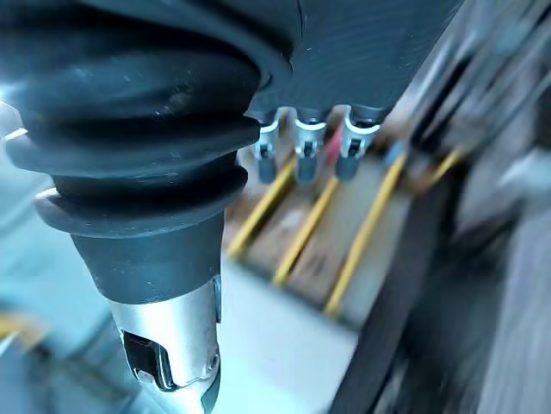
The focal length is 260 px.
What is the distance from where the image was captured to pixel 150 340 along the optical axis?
8.2 cm

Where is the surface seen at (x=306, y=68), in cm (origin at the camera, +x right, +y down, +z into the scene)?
(1.2, -4.5, 8.0)

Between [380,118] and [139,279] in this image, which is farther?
[380,118]

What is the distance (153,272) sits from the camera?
2.77 inches

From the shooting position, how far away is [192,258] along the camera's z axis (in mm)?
73

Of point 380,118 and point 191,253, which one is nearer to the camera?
point 191,253

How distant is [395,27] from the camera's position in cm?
6.5

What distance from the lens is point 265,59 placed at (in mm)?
62

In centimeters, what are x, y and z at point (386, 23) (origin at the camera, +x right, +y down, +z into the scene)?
(2.9, -4.7, 6.4)

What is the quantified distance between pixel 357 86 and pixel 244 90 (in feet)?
0.150

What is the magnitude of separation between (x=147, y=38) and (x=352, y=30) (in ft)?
0.160

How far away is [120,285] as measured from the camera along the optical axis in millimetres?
72

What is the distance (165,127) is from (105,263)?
0.040 metres

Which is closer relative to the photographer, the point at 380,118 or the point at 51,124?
the point at 51,124

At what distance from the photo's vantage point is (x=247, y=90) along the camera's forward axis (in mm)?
62

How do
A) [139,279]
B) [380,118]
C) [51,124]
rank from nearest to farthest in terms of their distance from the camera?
1. [51,124]
2. [139,279]
3. [380,118]

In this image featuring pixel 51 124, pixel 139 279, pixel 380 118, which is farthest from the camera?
pixel 380 118

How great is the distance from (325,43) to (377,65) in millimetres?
19

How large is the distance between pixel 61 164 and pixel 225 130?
0.032 metres

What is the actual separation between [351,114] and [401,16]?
7.5cm

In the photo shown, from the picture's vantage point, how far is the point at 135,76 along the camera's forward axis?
4.5 cm

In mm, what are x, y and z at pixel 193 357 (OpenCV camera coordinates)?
(-26, 48, 89)

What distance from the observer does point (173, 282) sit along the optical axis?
0.242 ft
